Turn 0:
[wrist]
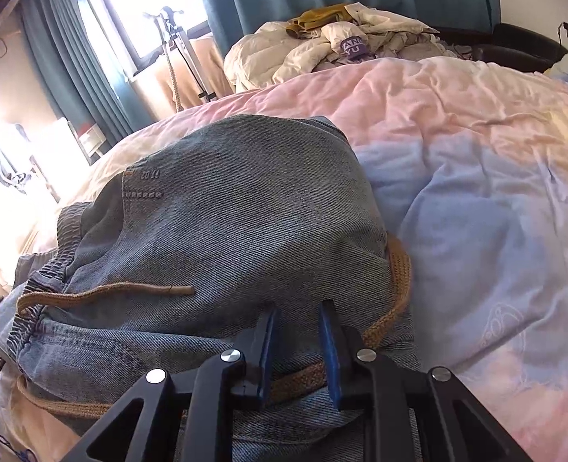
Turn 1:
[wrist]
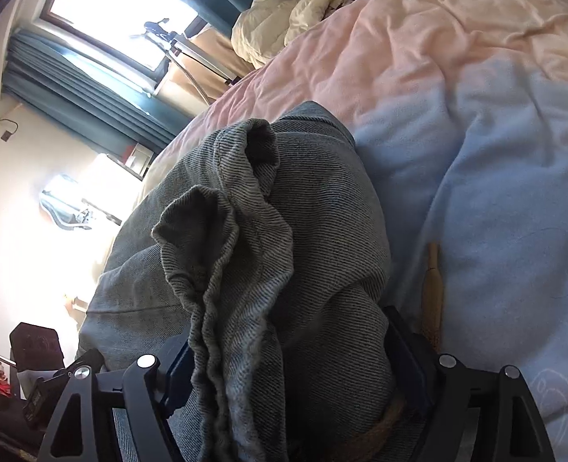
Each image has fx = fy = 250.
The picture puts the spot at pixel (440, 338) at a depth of 81 mm.
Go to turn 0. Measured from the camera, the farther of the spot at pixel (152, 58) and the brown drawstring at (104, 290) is the spot at pixel (152, 58).
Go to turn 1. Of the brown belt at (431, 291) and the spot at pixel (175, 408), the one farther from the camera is the brown belt at (431, 291).
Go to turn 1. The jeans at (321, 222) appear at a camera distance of 91 mm.
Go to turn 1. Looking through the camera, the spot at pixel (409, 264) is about 104 mm away.
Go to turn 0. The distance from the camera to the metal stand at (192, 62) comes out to 908 mm.
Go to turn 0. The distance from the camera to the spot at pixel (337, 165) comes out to 156 mm.
